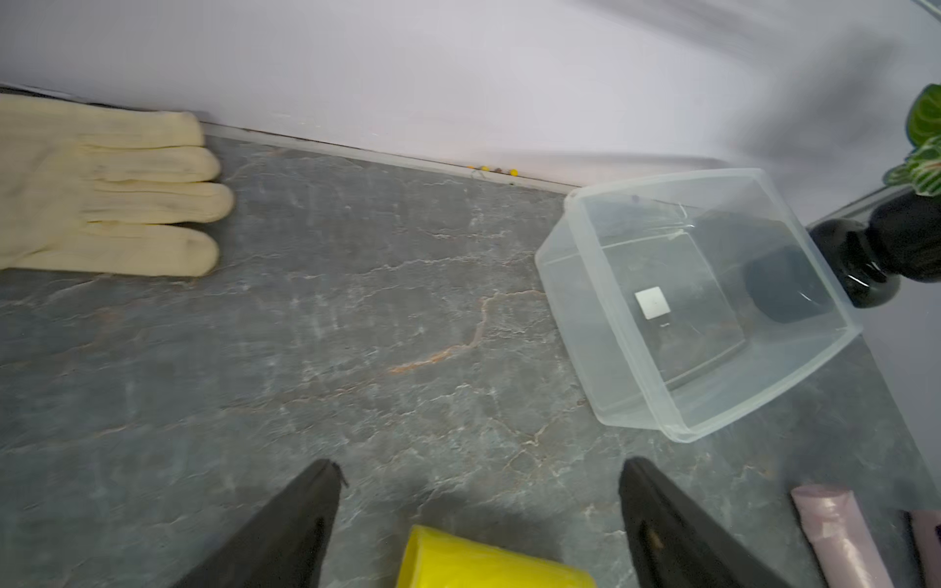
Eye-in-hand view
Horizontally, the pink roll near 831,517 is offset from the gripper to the right.
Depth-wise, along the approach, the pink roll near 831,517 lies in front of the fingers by 12.1 centimetres.
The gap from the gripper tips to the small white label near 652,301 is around 35.8 centimetres.
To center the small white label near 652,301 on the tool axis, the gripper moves 20.9 centimetres right and 9.6 centimetres down.
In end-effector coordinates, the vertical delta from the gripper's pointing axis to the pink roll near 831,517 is 22.8 centimetres down.
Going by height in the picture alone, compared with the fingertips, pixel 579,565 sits lower.
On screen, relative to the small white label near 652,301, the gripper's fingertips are lower.
